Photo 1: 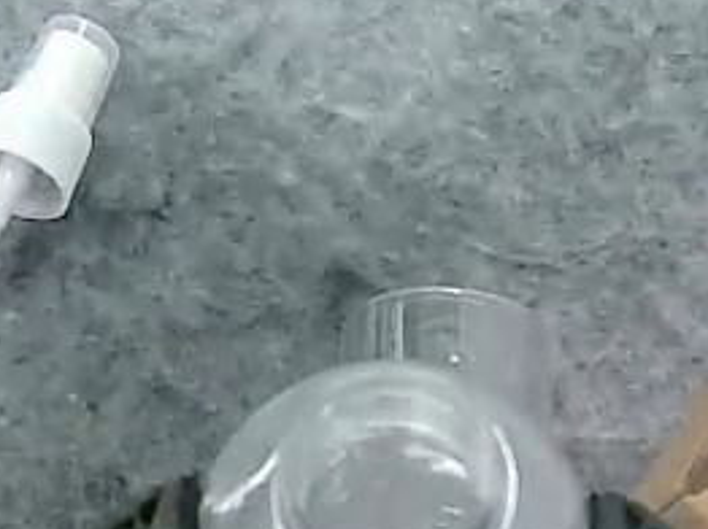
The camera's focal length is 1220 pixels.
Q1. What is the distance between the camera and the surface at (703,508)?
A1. approx. 20.6 cm

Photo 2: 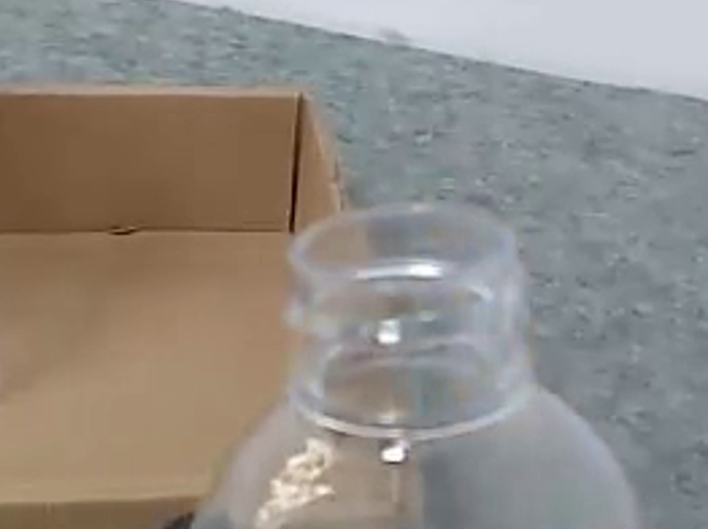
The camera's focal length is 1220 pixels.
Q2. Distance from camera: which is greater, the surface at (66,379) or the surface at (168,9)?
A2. the surface at (168,9)

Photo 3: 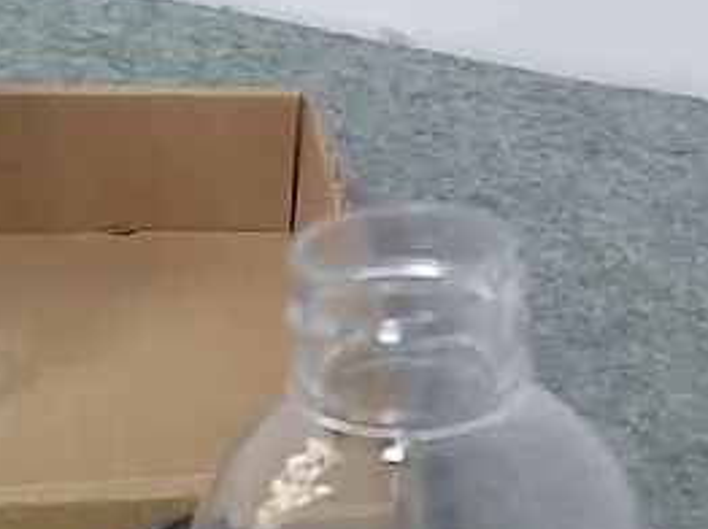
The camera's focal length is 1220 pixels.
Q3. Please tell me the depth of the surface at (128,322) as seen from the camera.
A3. approx. 45.3 cm

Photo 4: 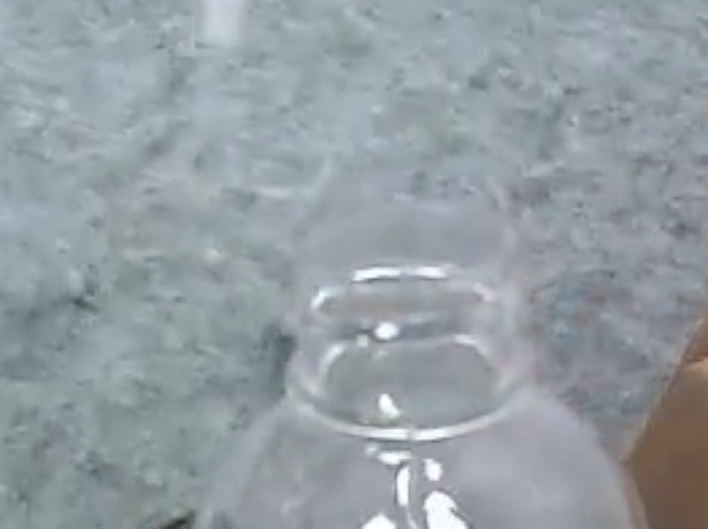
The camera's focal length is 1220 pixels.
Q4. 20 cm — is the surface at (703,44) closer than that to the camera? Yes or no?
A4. no

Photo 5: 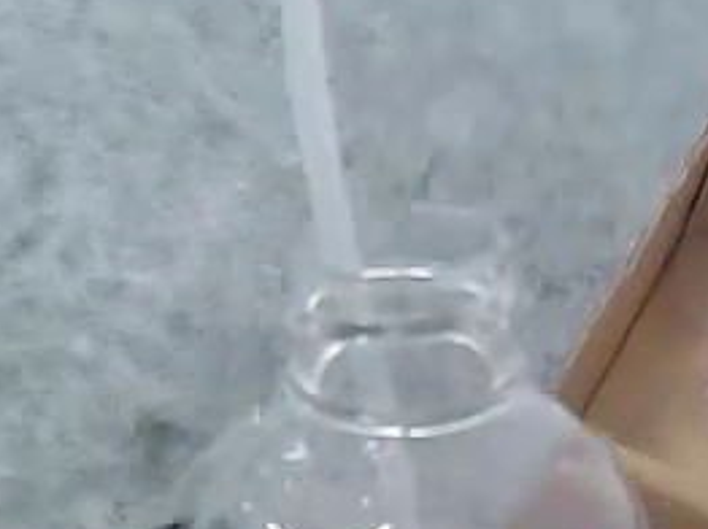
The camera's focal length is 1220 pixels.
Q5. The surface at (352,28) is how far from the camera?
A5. approx. 37.7 cm

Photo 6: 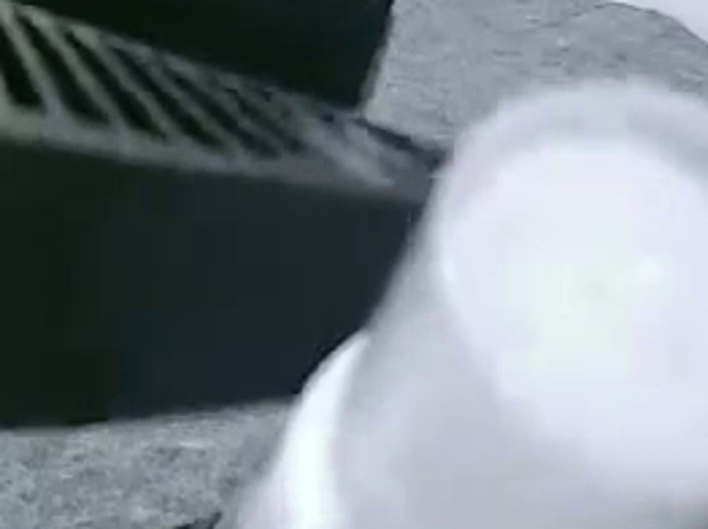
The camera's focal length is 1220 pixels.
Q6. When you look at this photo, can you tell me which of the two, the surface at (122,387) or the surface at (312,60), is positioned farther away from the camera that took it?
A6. the surface at (312,60)

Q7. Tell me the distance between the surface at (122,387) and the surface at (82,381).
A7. approx. 0.3 cm

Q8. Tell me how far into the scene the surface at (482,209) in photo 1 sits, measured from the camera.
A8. approx. 27.8 cm

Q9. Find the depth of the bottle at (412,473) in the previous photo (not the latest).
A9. approx. 12.1 cm

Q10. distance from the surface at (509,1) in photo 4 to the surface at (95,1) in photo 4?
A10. approx. 11.5 cm

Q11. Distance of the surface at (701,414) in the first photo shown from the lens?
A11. approx. 24.4 cm

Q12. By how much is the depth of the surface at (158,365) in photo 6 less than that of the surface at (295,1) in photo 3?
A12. 54.7 cm

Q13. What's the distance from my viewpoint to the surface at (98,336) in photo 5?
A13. approx. 26.8 cm

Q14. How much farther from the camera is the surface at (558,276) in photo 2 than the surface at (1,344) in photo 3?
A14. 7.1 cm

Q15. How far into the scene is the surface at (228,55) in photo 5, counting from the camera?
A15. approx. 35.0 cm

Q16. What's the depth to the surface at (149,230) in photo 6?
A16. approx. 8.2 cm

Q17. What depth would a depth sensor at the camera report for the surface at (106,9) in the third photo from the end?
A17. approx. 31.6 cm

